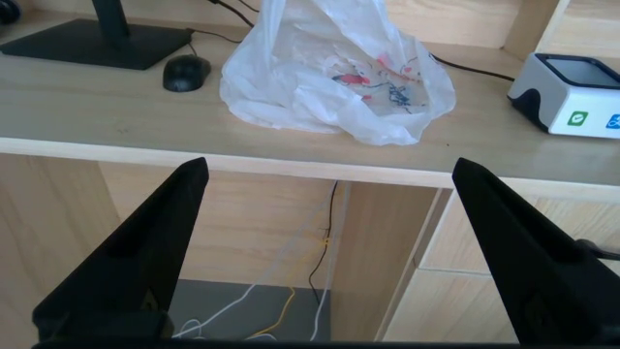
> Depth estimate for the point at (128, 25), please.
57.9 centimetres.
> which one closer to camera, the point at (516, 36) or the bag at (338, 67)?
The bag at (338, 67).
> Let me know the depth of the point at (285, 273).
112.7 centimetres.
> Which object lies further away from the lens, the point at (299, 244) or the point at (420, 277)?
The point at (299, 244).
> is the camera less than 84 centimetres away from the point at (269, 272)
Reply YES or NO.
NO.
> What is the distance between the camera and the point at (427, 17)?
67.2 centimetres.
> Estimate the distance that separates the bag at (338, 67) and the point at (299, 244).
66.8 centimetres.
